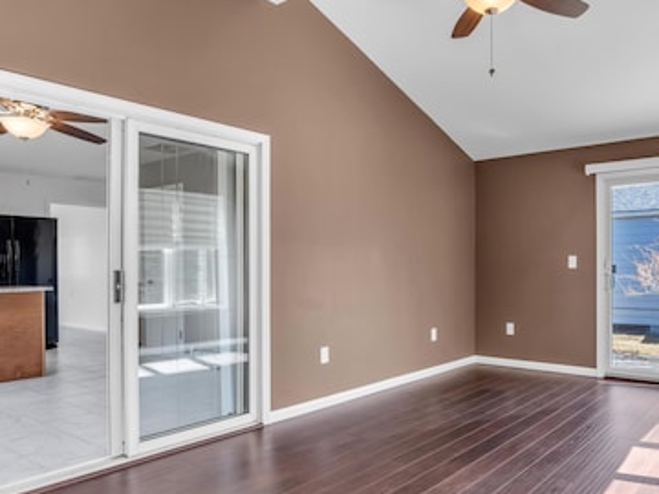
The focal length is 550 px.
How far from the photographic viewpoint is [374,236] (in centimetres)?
480

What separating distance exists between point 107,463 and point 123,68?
85.7 inches

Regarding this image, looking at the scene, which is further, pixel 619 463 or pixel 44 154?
pixel 44 154

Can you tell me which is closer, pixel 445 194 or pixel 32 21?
pixel 32 21

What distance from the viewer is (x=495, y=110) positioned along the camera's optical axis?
502cm

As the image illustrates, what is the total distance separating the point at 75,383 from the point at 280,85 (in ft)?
11.5

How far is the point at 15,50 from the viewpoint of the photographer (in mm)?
2950

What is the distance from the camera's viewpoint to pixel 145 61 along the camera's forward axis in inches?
134

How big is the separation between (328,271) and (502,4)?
2.39 m

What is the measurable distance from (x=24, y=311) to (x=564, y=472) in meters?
5.29

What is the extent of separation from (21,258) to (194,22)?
5.99 meters

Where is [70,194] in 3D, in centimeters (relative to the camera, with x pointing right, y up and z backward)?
(-396, 79, -949)

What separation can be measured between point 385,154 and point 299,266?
1446mm

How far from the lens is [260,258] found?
3.94 meters

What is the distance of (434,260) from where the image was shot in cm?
548

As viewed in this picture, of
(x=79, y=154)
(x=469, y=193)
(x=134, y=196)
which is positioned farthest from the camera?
(x=79, y=154)

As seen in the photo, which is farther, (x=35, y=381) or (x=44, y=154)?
(x=44, y=154)

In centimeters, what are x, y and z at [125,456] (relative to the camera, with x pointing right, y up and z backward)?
(-112, -119, -327)

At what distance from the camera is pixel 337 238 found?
4477 mm

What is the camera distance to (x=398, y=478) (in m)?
2.75

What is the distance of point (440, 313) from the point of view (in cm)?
552

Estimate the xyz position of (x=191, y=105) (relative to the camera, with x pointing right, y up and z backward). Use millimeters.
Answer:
(-812, 864, -3604)

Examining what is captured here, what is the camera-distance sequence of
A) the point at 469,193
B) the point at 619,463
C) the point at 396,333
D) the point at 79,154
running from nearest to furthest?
the point at 619,463
the point at 396,333
the point at 469,193
the point at 79,154
